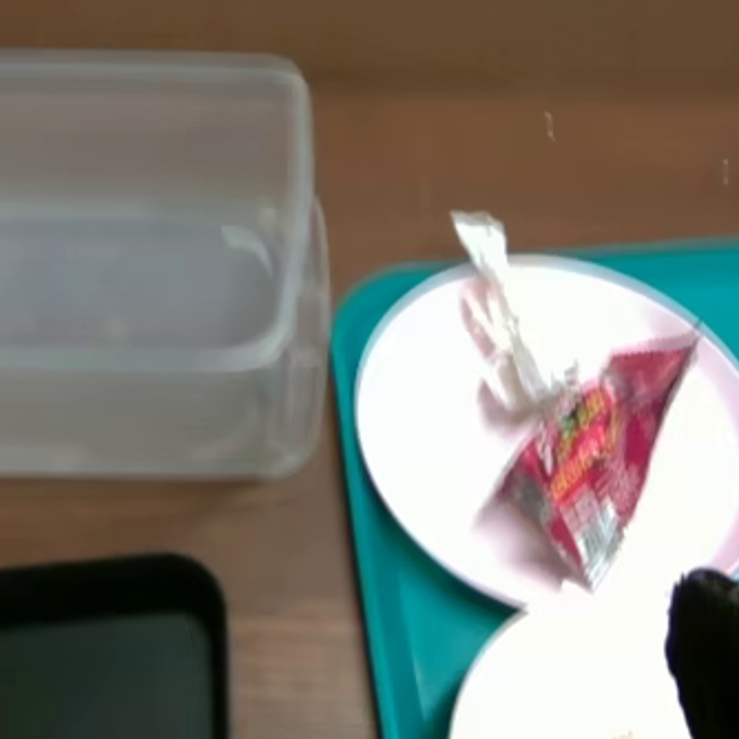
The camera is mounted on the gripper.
Along the tool axis, the white plate near <439, 452> sits beyond the tool tip by 20 cm.
The left/right displacement of the white plate near <439, 452> relative to the tool tip is 5 cm to the right.
